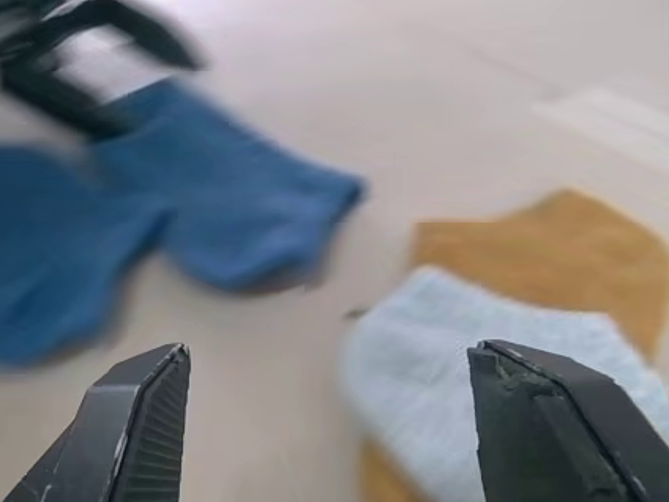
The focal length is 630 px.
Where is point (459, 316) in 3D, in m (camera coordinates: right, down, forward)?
(0.040, 0.021, 0.203)

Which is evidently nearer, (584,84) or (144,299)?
(144,299)

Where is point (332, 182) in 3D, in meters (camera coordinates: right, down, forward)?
(-0.001, -0.029, 0.271)

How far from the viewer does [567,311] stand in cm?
21.4

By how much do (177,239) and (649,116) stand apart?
0.837 ft

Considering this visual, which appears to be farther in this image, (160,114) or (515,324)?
(160,114)

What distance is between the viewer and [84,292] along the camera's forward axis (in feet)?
0.682

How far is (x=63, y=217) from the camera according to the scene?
0.244 metres

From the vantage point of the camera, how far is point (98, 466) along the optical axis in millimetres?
63

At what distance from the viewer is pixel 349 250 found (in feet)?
0.817

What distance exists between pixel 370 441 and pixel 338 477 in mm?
14

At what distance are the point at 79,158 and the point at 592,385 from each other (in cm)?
26.5

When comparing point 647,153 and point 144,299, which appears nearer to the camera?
point 144,299

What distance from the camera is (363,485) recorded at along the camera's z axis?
16.3 centimetres

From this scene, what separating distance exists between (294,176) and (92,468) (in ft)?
0.715

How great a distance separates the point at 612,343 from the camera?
0.199 meters

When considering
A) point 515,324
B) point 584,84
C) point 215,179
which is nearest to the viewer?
point 515,324

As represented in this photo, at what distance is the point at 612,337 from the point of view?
20.1 cm

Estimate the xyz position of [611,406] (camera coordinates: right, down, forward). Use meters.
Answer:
(0.032, 0.018, 0.074)

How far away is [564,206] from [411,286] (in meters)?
0.087

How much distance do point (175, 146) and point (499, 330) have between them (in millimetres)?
169

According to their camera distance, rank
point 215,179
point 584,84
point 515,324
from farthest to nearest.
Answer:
point 584,84, point 215,179, point 515,324

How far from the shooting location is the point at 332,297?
8.88 inches
